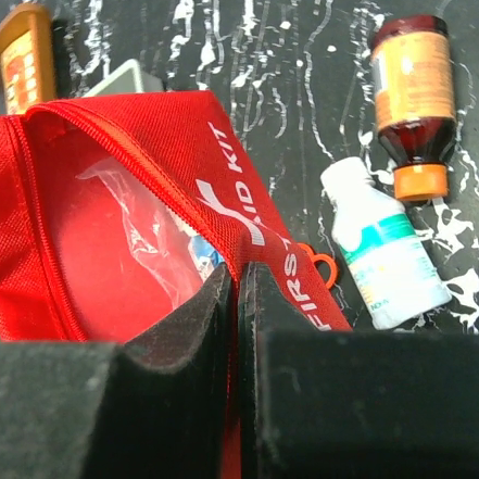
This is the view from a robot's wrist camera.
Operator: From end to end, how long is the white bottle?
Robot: about 9.8 centimetres
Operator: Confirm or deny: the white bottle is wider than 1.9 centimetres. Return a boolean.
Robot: true
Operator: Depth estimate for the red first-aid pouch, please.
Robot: about 17.7 centimetres
